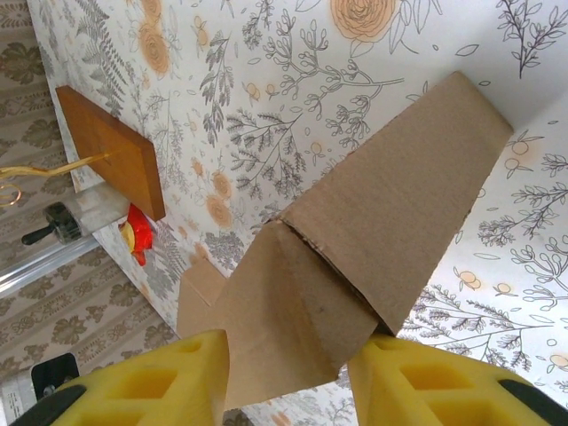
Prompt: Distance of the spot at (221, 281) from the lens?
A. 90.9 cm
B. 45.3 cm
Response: B

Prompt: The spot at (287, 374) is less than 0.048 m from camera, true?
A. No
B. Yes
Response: A

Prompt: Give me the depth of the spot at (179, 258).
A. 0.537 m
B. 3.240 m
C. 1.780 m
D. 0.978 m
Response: A

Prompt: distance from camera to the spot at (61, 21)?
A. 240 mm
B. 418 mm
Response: B

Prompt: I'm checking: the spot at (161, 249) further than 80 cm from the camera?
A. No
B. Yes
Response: A

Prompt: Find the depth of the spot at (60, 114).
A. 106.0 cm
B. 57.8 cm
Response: B

